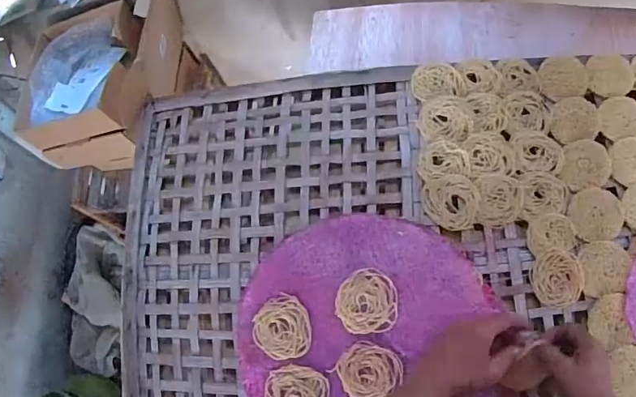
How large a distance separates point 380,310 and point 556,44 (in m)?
0.500

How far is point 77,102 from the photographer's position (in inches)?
36.90

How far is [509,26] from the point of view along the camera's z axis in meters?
0.751

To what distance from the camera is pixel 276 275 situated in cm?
64.8

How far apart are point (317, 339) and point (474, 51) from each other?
50.1 centimetres

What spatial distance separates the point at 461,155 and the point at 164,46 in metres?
0.587

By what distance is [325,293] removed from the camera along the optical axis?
618 mm

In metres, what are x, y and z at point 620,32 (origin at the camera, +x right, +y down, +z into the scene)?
(0.499, -0.291, 0.699)

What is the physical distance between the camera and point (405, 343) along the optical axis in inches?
22.86

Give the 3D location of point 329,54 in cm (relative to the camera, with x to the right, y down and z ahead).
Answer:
(1.1, -23.4, 80.0)

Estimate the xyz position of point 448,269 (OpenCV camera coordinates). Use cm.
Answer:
(16.0, 9.0, 60.2)

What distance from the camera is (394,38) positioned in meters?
0.787

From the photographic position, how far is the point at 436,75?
70.4cm

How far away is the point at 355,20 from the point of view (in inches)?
32.11

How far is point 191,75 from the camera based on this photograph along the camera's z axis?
3.500ft
